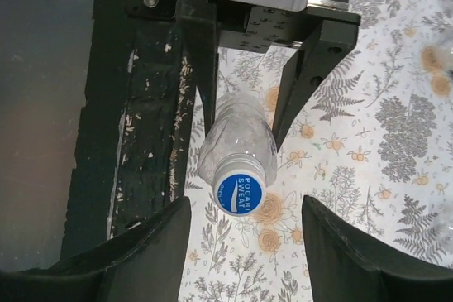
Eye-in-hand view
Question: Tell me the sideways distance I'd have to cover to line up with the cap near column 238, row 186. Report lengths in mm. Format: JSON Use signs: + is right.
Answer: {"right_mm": -5}

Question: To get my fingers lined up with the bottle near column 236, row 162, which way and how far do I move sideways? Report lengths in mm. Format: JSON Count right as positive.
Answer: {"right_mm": -6}

